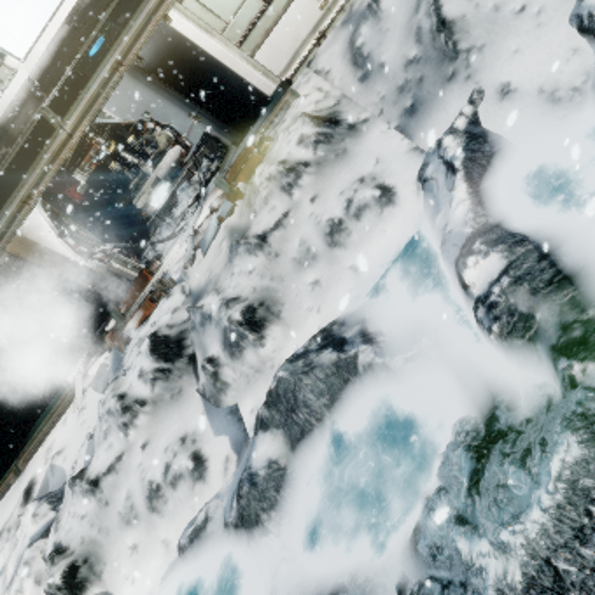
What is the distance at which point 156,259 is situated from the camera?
492 inches

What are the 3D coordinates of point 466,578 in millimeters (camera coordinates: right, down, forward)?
(1320, 2099, 4669)

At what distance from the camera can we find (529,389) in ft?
17.3

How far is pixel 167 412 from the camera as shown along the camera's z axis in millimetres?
10043

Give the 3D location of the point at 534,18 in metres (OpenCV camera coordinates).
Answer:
(3.23, -3.78, 6.84)

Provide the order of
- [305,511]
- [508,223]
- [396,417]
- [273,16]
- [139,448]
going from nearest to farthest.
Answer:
[508,223] → [396,417] → [305,511] → [139,448] → [273,16]

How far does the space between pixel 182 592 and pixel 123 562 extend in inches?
53.6

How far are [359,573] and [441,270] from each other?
3.38 m

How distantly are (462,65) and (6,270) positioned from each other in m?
10.5

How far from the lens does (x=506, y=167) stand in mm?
6668

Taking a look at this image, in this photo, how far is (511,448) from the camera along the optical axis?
4.79 meters

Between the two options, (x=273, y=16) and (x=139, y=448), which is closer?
(x=139, y=448)

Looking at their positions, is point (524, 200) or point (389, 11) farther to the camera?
point (389, 11)

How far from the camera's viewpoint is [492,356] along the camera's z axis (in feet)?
19.3

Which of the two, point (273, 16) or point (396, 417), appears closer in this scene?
point (396, 417)

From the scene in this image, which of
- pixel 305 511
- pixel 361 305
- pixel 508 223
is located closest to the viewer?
pixel 508 223

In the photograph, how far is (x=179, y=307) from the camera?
37.3ft

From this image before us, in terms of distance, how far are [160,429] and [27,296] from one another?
5385 mm

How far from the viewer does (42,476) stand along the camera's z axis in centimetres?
1324

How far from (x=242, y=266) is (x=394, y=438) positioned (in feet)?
13.3

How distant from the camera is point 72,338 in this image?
1383 centimetres

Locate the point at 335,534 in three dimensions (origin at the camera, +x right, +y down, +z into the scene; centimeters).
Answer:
(46, 259, 689)

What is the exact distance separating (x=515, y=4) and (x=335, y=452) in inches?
256
